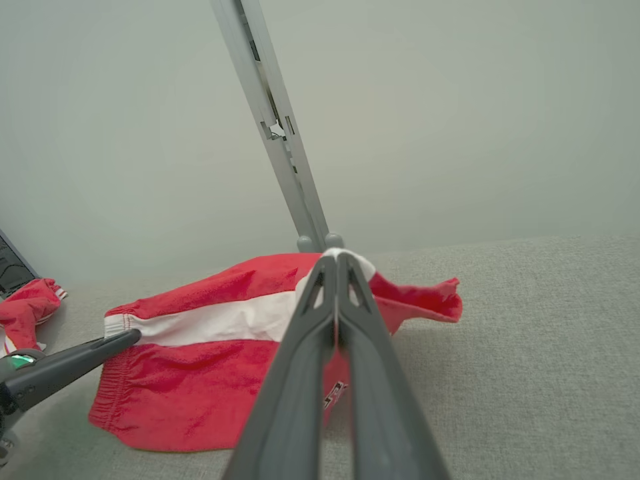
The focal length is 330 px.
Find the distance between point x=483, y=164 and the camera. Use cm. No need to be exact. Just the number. 59
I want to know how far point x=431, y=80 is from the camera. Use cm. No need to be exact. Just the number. 54
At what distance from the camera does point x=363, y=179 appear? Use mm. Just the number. 657
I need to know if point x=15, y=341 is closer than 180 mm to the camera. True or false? False.
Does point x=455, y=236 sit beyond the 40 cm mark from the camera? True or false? True.
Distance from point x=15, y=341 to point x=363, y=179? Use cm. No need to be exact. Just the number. 58
